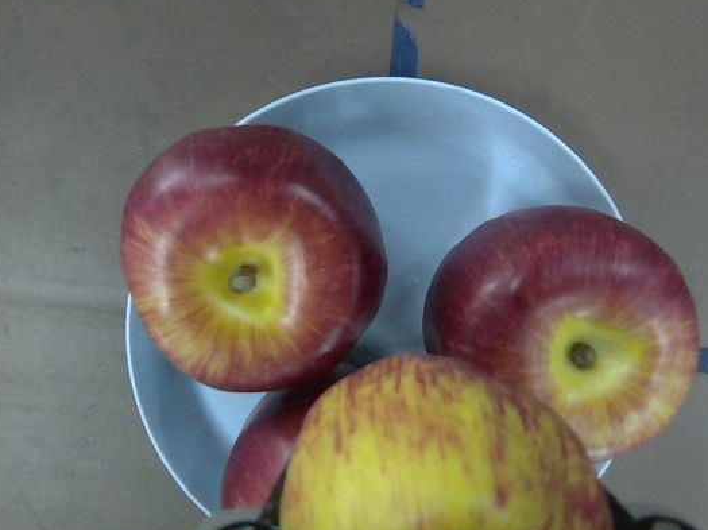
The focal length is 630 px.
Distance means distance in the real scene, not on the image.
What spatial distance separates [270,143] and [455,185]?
79mm

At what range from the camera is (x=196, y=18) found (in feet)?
0.72

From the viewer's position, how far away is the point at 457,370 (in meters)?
0.13

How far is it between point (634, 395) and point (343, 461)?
95mm

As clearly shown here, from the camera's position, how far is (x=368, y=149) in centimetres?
21.9

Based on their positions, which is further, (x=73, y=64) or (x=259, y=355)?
(x=73, y=64)

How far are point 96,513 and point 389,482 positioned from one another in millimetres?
193

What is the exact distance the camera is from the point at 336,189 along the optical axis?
0.17 m

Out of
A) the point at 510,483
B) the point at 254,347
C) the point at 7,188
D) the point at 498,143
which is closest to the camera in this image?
the point at 510,483

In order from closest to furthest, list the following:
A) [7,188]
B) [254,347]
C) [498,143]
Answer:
1. [254,347]
2. [498,143]
3. [7,188]

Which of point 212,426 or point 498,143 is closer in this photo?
point 498,143

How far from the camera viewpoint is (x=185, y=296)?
0.537 feet

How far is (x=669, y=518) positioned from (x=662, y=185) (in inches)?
5.88

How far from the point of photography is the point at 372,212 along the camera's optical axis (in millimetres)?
179

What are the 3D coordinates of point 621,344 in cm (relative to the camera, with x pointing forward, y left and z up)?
(16.7, -7.2, -2.2)

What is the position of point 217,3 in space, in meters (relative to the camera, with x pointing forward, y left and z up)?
(0.219, 0.048, 0.092)

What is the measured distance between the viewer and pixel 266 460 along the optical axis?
18.7cm

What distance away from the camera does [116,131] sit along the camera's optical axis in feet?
0.75

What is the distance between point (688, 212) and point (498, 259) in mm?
104

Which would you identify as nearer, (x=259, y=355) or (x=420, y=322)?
(x=259, y=355)

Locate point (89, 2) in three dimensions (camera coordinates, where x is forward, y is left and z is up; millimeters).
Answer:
(221, 93, 92)

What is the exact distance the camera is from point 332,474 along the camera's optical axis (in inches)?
4.40

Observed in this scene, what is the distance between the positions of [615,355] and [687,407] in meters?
0.10
